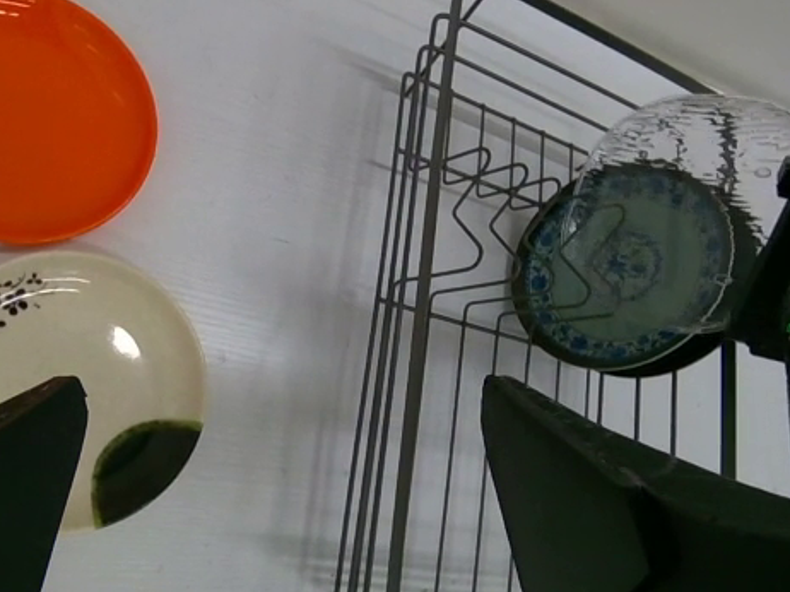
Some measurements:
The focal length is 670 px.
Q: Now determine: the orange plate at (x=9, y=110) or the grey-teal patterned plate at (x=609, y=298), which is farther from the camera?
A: the grey-teal patterned plate
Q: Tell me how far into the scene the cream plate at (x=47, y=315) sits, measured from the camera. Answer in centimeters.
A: 36.8 centimeters
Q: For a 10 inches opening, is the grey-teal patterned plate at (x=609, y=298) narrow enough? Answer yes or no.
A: yes
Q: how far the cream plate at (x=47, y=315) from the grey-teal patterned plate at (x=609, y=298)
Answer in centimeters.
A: 36.7 centimeters
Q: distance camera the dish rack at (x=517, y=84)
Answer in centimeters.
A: 54.8 centimeters
